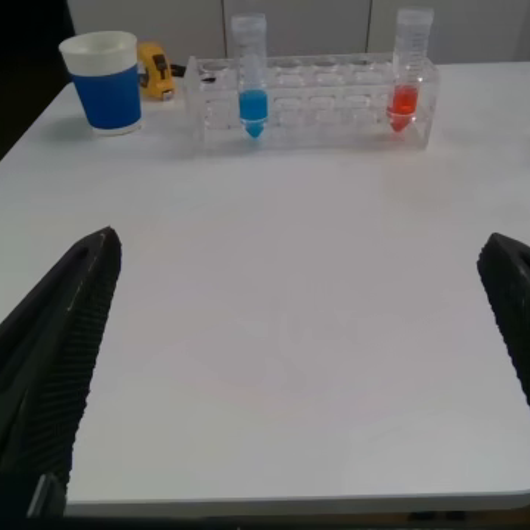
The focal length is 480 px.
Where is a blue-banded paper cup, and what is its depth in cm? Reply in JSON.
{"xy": [97, 52], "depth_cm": 46.0}
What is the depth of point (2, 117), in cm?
244.9
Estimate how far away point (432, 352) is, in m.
0.276
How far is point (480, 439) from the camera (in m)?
0.234
